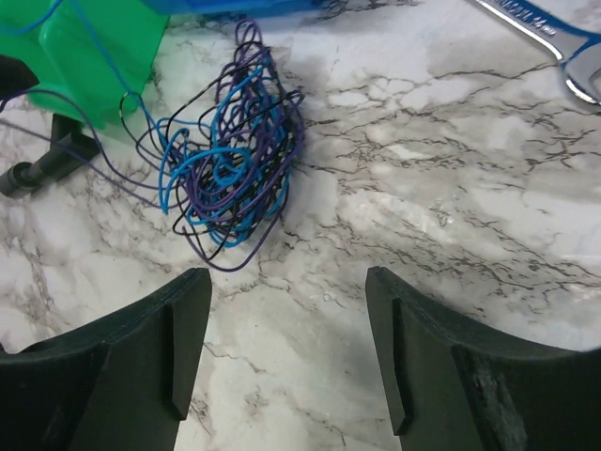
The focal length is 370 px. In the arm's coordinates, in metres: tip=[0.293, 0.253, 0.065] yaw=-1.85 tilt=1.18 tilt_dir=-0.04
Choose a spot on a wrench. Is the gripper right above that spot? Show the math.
Wrench: at (575, 46)
Where the gripper would land: (339, 285)
Gap right in the image ≈ 0.115 m
Gap up in the image ≈ 0.092 m
Image right, in the arm's axes = (cos(yaw), sin(yaw)) = (cos(-1.85), sin(-1.85)) = (-0.276, -0.961)
Image up, in the arm's axes = (-sin(yaw), cos(yaw)) = (0.961, -0.276)
Move = gap right * image right + gap up * image up = 0.115 * (-0.276, -0.961) + 0.092 * (0.961, -0.276) = (0.057, -0.136) m
Target = tip + move = (0.293, 0.253) + (0.057, -0.136) = (0.350, 0.117) m
Distance to move = sqrt(0.057^2 + (-0.136)^2) = 0.147 m
Lined up (within 0.02 m)? 0.147 >= 0.02, so no
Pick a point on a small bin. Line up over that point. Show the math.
Small bin: at (59, 51)
Where the gripper would land: (339, 285)
Gap right in the image ≈ -0.163 m
Gap up in the image ≈ 0.160 m
Image right, in the arm's axes = (cos(yaw), sin(yaw)) = (cos(-1.85), sin(-1.85)) = (-0.276, -0.961)
Image up, in the arm's axes = (-sin(yaw), cos(yaw)) = (0.961, -0.276)
Move = gap right * image right + gap up * image up = -0.163 * (-0.276, -0.961) + 0.160 * (0.961, -0.276) = (0.199, 0.112) m
Target = tip + move = (0.293, 0.253) + (0.199, 0.112) = (0.492, 0.365) m
Distance to move = sqrt(0.199^2 + 0.112^2) = 0.228 m
Lined up already (within 0.02 m)? 0.228 >= 0.02, so no
